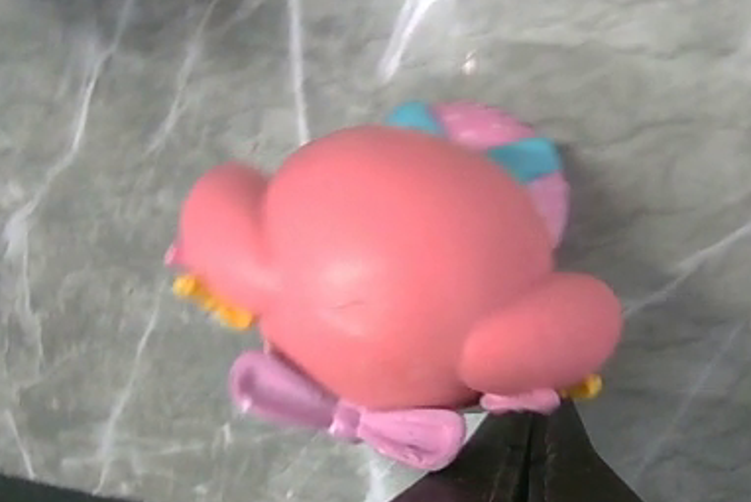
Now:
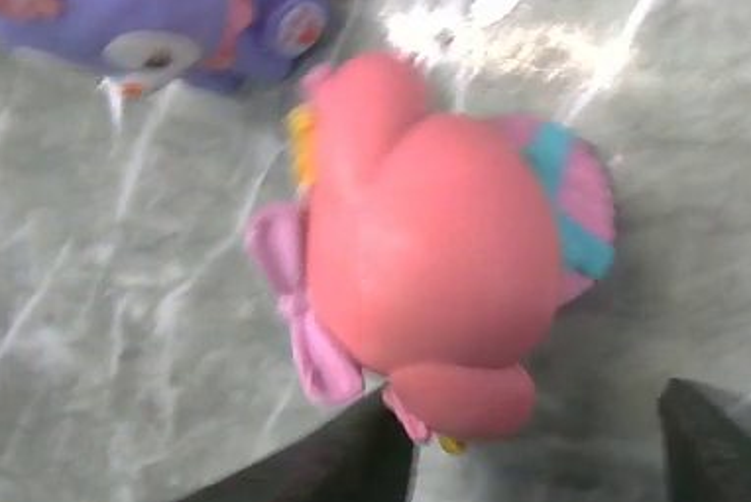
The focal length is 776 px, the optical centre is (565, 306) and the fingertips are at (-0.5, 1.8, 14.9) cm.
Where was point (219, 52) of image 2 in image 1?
out of view
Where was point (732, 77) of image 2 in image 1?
out of view
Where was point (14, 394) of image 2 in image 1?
out of view
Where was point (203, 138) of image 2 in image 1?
[19, 42]
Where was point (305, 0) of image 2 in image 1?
out of view
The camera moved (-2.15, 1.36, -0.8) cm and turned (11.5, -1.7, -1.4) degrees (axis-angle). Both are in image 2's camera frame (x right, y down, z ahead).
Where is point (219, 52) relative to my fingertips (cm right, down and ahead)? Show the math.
Match in image 1: out of view, so can't triangulate
Estimated depth ~ 13.7 cm
Right of the camera = (x - centre x) * depth / focal length = (219 - 565) * 13.7 / 776 = -6.1 cm
Down from the camera = (y - centre y) * depth / focal length = (52 - 306) * 13.7 / 776 = -4.5 cm
Offset = (right, down, depth) - fingertips = (-6.1, -4.5, 13.7) - (-0.5, 1.8, 14.9) = (-5.6, -6.3, -1.2) cm
Is that point where the fingertips would close? no
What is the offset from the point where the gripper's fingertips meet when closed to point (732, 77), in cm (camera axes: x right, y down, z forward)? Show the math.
Match in image 1: out of view, so can't triangulate
Estimated depth ~ 14.2 cm
Right of the camera = (x - centre x) * depth / focal length = (732 - 565) * 14.2 / 776 = 3.1 cm
Down from the camera = (y - centre y) * depth / focal length = (77 - 306) * 14.2 / 776 = -4.2 cm
Offset = (right, down, depth) - fingertips = (3.1, -4.2, 14.2) - (-0.5, 1.8, 14.9) = (3.6, -6.0, -0.7) cm
Is that point where the fingertips would close? no
